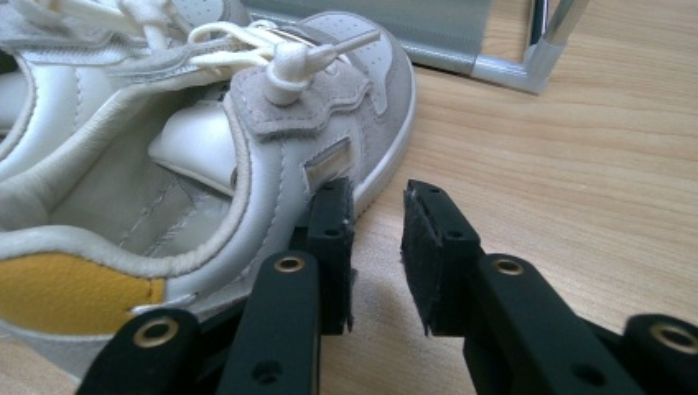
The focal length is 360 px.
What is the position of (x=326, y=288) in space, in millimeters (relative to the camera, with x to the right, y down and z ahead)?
(-4, 19, 73)

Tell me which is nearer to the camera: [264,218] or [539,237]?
[264,218]

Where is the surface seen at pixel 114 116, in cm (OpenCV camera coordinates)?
(-5.8, -2.0, 8.8)

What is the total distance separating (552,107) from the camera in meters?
0.172

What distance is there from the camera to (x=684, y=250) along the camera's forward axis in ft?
0.435

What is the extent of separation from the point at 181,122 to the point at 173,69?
0.044ft

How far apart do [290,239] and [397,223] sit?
0.060 metres

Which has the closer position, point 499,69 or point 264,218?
point 264,218

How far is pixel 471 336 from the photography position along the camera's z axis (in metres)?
0.072

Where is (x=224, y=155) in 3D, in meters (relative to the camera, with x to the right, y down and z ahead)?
(-0.032, -0.011, 0.091)

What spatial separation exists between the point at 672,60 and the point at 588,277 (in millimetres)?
156

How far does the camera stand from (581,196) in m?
0.145

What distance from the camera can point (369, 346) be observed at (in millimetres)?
111

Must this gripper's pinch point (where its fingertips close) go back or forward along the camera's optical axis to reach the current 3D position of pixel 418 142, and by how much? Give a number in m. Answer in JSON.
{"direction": "forward", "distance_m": 0.046}

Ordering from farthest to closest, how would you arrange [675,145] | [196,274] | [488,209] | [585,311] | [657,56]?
[657,56]
[675,145]
[488,209]
[585,311]
[196,274]

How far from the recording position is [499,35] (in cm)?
20.5

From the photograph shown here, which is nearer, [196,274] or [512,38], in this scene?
[196,274]

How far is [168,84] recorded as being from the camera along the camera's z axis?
92 mm

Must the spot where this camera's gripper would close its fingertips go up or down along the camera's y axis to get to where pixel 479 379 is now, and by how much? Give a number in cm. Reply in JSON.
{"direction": "down", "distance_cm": 2.8}

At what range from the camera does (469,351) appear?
0.073 metres

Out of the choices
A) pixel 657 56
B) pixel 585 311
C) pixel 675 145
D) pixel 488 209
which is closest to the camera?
pixel 585 311

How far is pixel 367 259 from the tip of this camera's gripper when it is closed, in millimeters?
22

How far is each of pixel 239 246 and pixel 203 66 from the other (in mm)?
48

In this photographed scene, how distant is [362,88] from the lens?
103 millimetres

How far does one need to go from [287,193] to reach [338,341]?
0.055 m

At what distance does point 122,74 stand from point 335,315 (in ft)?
0.265

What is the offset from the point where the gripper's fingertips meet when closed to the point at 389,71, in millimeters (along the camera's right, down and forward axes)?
(6, -51, 13)
